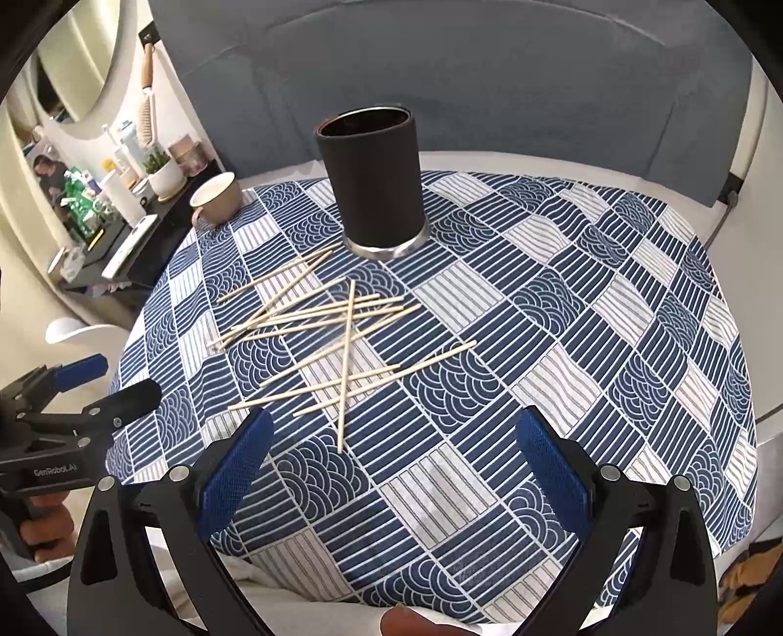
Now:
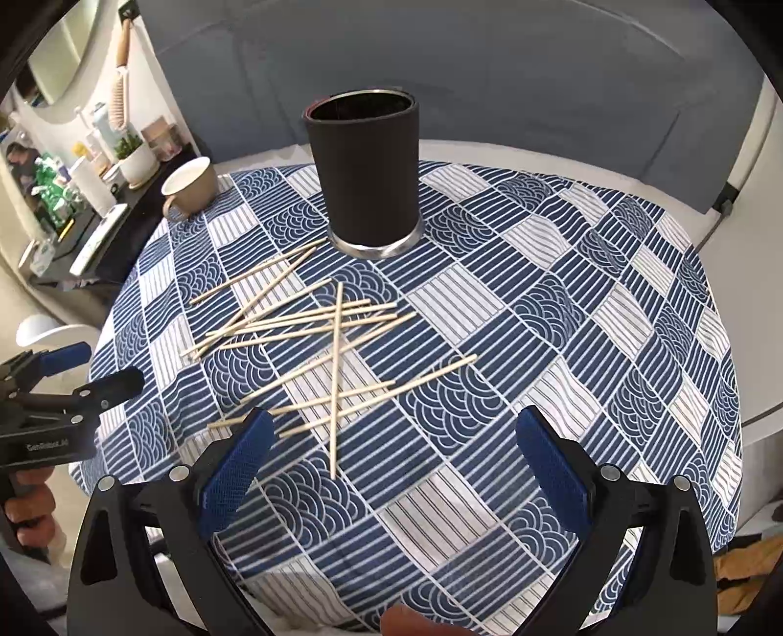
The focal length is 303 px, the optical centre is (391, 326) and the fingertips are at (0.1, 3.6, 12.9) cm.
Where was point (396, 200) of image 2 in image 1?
[400, 204]
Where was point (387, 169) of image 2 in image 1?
[389, 176]
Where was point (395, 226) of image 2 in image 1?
[399, 227]
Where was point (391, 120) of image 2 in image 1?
[390, 133]
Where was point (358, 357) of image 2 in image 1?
[367, 344]
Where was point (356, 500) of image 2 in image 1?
[361, 474]
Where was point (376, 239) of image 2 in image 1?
[383, 240]
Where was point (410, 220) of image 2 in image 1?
[415, 223]
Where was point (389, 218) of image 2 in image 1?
[394, 221]
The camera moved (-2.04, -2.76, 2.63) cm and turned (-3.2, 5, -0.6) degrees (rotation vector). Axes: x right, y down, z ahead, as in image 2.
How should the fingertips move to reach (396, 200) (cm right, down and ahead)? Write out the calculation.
Same point in image 1: (400, 204)
Lens distortion: small
With the camera's turn undone = (400, 204) rotated by (3.2, -5, 0.6) degrees = (375, 184)
Disparity in x = 375 - 396 = -21 px
Pixels from centre = 375 - 391 = -16 px
Depth = (focal length · move right - pixels from centre · move ahead) / disparity = (303 · (-2.04) - (-16) · 2.63) / (-21) = (-618.12 - (-42.08)) / (-21) = -576.04 / (-21) = 27.4 cm
Right of the camera ≈ 0.5 cm
Down from the camera ≈ -12.1 cm
From the fingertips = (right, down, depth) - fingertips = (0.5, -12.1, 27.4) - (0.1, 3.6, 12.9) = (0.4, -15.7, 14.5) cm
Between the fingers? no
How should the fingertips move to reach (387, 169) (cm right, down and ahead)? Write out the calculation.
Same point in image 1: (389, 176)
Lens distortion: large, but it mostly cancels out here
With the camera's turn undone = (389, 176) rotated by (3.2, -5, 0.6) degrees = (364, 153)
Disparity in x = 364 - 387 = -23 px
Pixels from centre = 364 - 391 = -27 px
Depth = (focal length · move right - pixels from centre · move ahead) / disparity = (303 · (-2.04) - (-27) · 2.63) / (-23) = (-618.12 - (-71.01)) / (-23) = -547.11 / (-23) = 23.8 cm
Right of the camera ≈ -0.3 cm
Down from the camera ≈ -13.7 cm
From the fingertips = (right, down, depth) - fingertips = (-0.3, -13.7, 23.8) - (0.1, 3.6, 12.9) = (-0.4, -17.3, 10.9) cm
Between the fingers? no
